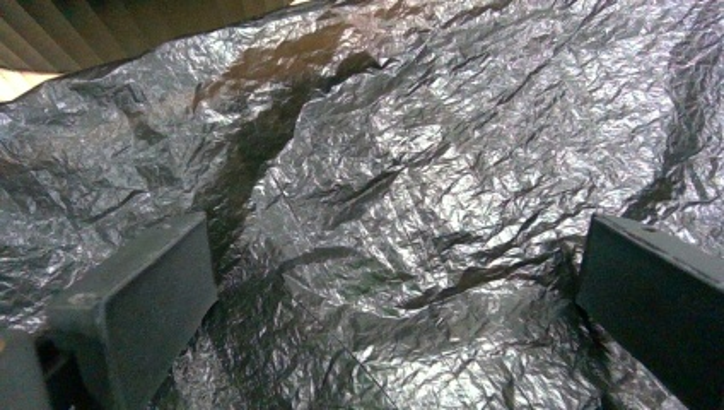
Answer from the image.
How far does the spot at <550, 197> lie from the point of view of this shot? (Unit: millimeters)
108

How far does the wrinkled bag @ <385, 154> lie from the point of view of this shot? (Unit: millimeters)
115

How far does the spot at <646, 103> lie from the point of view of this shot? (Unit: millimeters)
124

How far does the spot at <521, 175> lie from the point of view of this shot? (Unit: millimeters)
112

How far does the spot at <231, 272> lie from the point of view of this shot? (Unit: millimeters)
92

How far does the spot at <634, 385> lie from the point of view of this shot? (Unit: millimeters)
78

